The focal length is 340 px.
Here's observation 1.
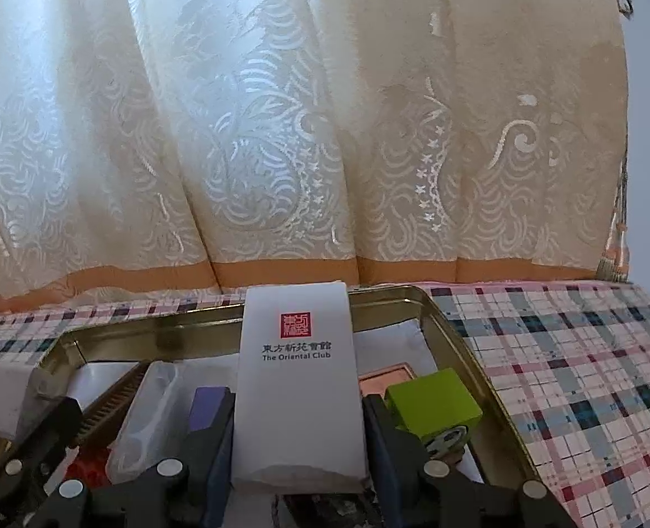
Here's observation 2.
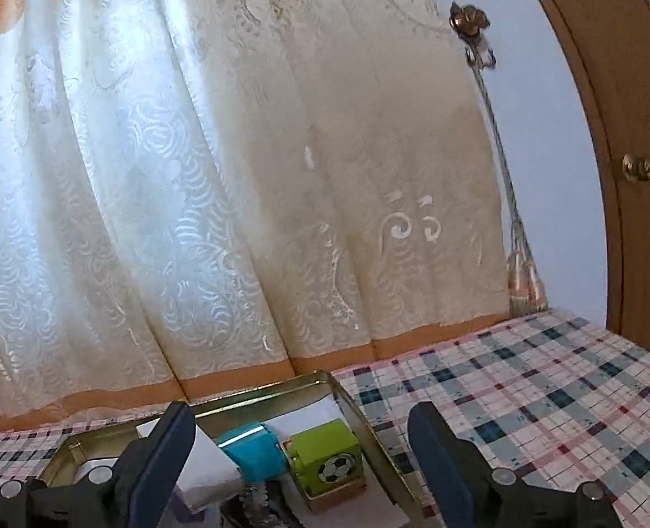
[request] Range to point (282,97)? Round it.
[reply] 34 cm.
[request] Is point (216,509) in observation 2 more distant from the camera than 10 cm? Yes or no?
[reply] Yes.
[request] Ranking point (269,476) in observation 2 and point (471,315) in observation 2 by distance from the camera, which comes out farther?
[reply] Point (471,315) in observation 2.
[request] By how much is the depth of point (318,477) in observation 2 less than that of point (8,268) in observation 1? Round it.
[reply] 13 cm.
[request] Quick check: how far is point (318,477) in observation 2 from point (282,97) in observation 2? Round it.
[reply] 36 cm.
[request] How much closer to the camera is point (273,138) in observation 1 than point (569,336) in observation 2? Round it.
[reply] 7 cm.
